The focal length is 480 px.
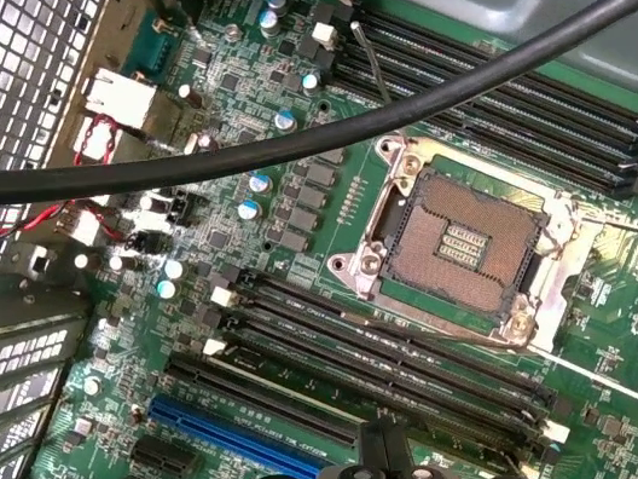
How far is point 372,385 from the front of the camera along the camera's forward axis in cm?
20.9

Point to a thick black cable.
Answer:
(322,138)

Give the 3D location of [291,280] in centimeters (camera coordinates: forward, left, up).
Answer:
(21.3, 1.2, -1.8)

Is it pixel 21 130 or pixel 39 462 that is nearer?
pixel 21 130

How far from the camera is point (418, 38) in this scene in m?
0.207

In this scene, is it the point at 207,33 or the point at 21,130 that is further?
the point at 207,33

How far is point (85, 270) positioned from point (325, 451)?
0.136 meters

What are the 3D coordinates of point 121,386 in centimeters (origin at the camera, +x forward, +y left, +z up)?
(21.8, 9.0, -6.7)

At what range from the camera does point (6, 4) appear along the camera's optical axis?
0.476ft

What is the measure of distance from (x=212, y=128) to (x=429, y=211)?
0.104m

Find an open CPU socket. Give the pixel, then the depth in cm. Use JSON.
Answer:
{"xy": [473, 242], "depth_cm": 20.7}

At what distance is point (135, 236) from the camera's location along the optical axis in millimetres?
201

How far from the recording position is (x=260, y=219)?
0.706 feet

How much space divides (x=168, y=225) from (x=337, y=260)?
78mm

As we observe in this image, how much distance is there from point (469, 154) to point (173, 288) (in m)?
0.142

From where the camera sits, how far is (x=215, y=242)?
8.49 inches

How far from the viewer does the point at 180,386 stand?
216 millimetres

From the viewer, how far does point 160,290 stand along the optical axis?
0.209 m

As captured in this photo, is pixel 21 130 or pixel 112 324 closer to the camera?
pixel 21 130
